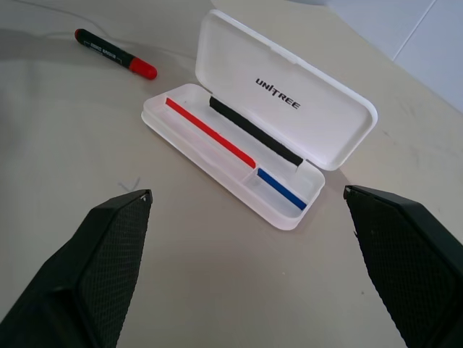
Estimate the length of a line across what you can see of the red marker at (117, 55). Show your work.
True size ≈ 12.0 cm
Edge pixels: (75, 32), (156, 76)
Size in pixels = √((156 - 75)² + (76 - 32)²) = 92 px
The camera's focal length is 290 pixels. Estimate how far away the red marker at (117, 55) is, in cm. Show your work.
Depth = focal length × true size / size in pixels = 290 × 12.0 / 92 = 37.8 cm
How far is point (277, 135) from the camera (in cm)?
30.0
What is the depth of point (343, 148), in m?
0.263
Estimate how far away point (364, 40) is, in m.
0.690
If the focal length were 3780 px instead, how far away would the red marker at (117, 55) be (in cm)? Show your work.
Depth = focal length × true size / size in pixels = 3780 × 12.0 / 92 = 493.0 cm
